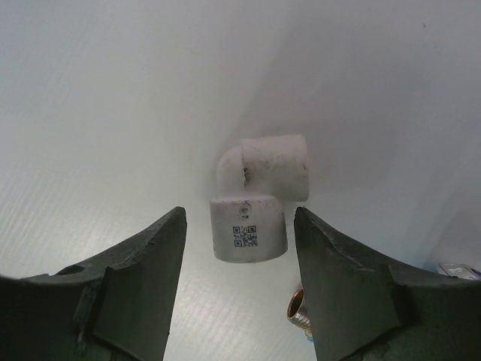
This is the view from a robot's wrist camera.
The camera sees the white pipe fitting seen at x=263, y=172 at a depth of 134 mm.
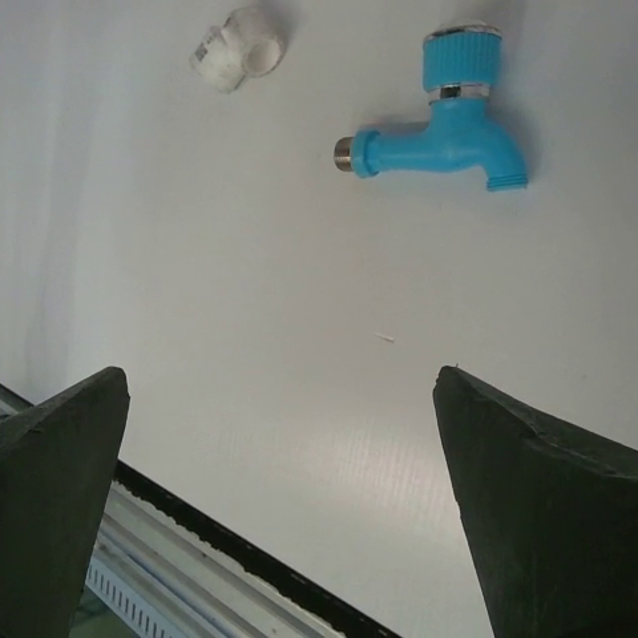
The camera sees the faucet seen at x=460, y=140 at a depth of 261 mm.
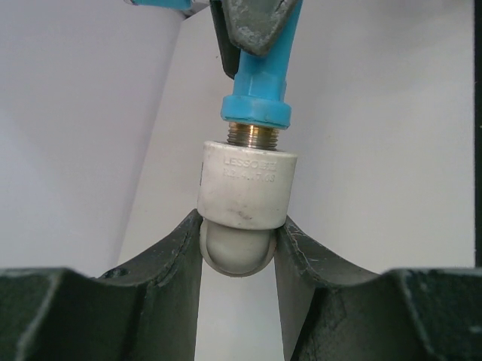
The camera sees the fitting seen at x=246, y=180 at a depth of 110 mm.
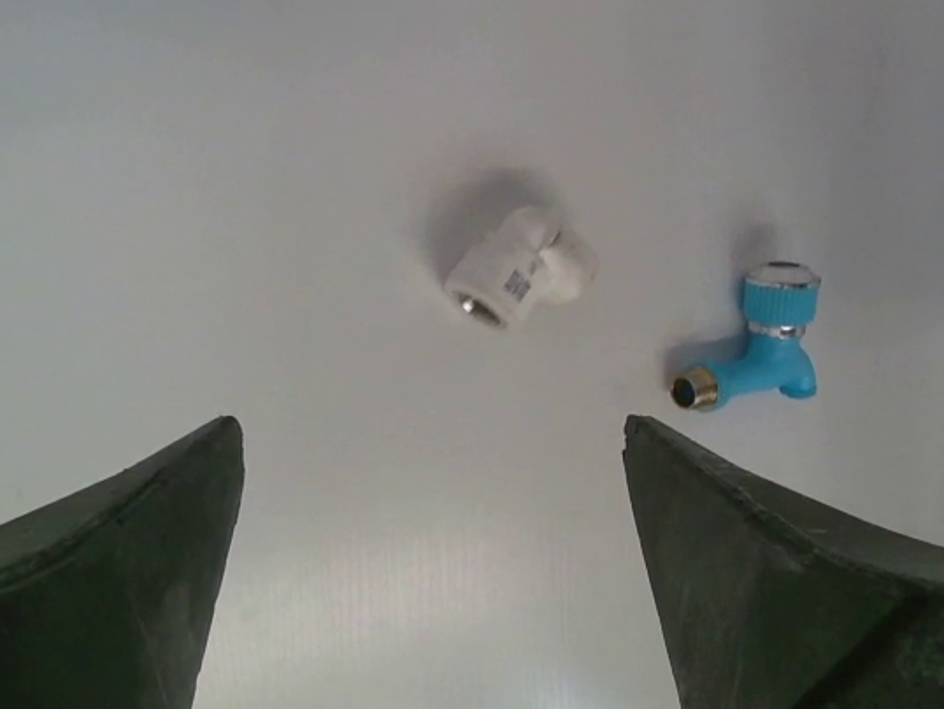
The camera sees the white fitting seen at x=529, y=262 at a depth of 282 mm.
